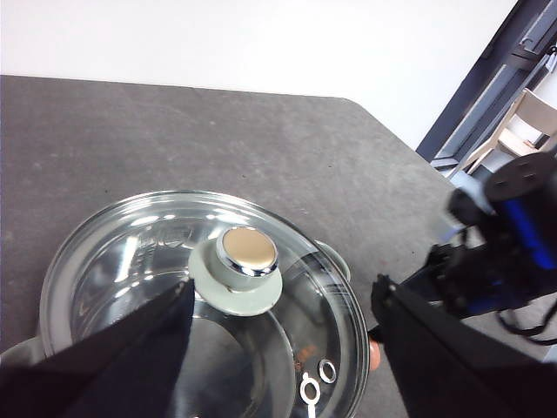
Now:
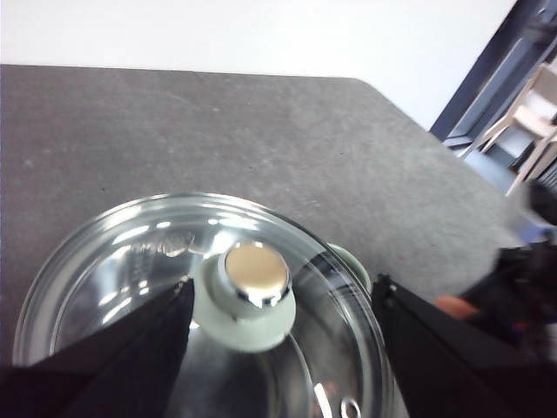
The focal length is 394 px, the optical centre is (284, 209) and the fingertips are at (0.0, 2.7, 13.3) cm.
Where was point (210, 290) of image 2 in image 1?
[209, 266]
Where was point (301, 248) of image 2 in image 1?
[289, 243]
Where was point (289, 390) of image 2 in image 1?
[273, 361]
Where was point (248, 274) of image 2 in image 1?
[242, 251]
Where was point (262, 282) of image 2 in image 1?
[253, 258]
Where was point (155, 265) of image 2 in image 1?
[157, 255]
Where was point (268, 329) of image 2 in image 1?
[258, 298]
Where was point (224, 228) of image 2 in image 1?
[220, 223]
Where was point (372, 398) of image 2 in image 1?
[348, 366]
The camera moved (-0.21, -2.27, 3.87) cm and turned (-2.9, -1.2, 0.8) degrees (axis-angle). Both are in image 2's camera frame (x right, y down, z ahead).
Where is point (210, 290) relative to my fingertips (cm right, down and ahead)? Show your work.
In image 1: (209, 266)
Lens distortion: small
Corrected for the turn = (209, 266) rotated by (2.9, 1.2, -0.8) degrees = (219, 247)
Shift in y = 247 - 290 = -43 px
Pixels from centre = 247 - 209 = 38 px
Depth = (focal length * move down - pixels from centre * move ahead) / shift = (394 * (-2.27) - 38 * 3.87) / (-43) = (-894.38 - 147.06) / (-43) = -1041.44 / (-43) = 24.2 cm
Right of the camera = (x - centre x) * depth / focal length = (210 - 284) * 24.2 / 394 = -4.5 cm
Down from the camera = (y - centre y) * depth / focal length = (290 - 209) * 24.2 / 394 = 5.0 cm
From the fingertips = (right, down, depth) - fingertips = (-4.5, 5.0, 24.2) - (0.0, 2.7, 13.3) = (-4.5, 2.3, 10.9) cm
Would the fingertips close on that exact spot? no
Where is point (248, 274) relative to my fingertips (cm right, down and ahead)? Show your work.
In image 1: (242, 251)
Lens distortion: small
Corrected for the turn = (242, 251) rotated by (2.9, 1.2, -0.8) degrees = (251, 231)
Shift in y = 231 - 274 = -43 px
Pixels from centre = 231 - 209 = 22 px
Depth = (focal length * move down - pixels from centre * move ahead) / shift = (394 * (-2.27) - 22 * 3.87) / (-43) = (-894.38 - 85.14) / (-43) = -979.52 / (-43) = 22.8 cm
Right of the camera = (x - centre x) * depth / focal length = (248 - 284) * 22.8 / 394 = -2.1 cm
Down from the camera = (y - centre y) * depth / focal length = (274 - 209) * 22.8 / 394 = 3.8 cm
From the fingertips = (right, down, depth) - fingertips = (-2.1, 3.8, 22.8) - (0.0, 2.7, 13.3) = (-2.1, 1.1, 9.5) cm
Would the fingertips close on that exact spot? no
